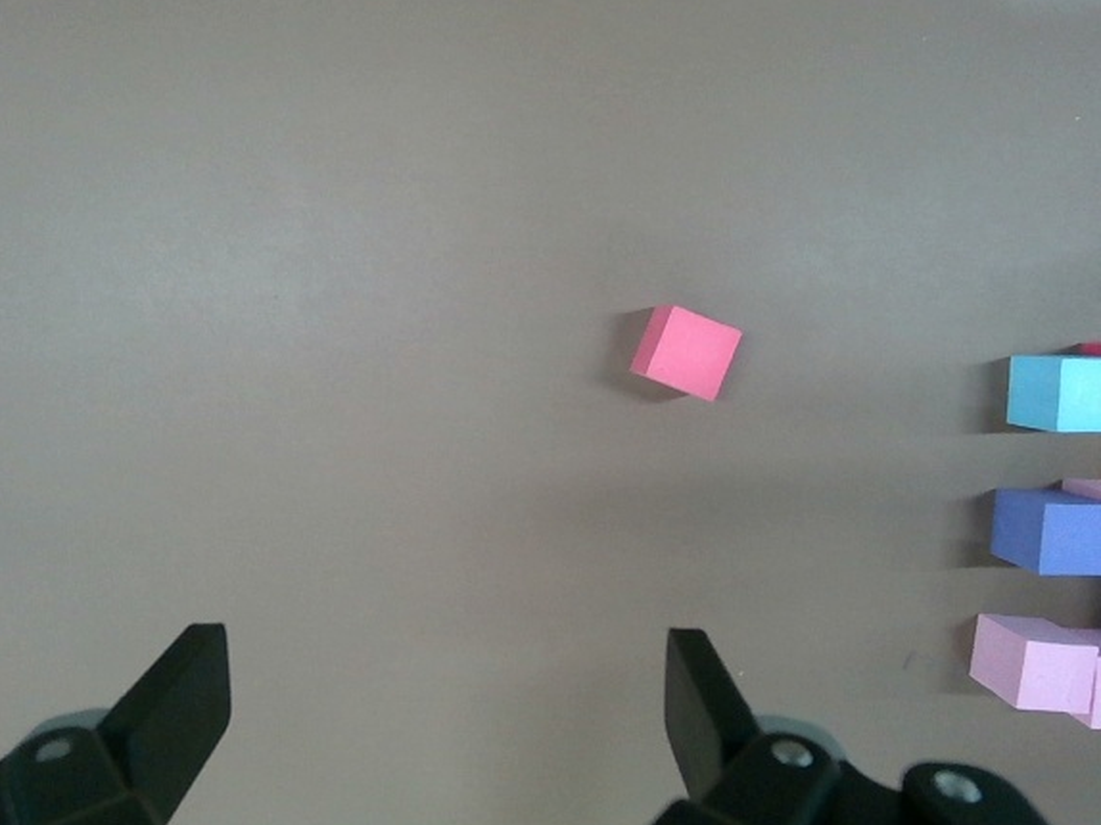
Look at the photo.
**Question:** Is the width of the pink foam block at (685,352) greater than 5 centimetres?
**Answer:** yep

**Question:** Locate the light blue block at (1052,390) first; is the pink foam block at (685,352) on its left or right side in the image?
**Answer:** left

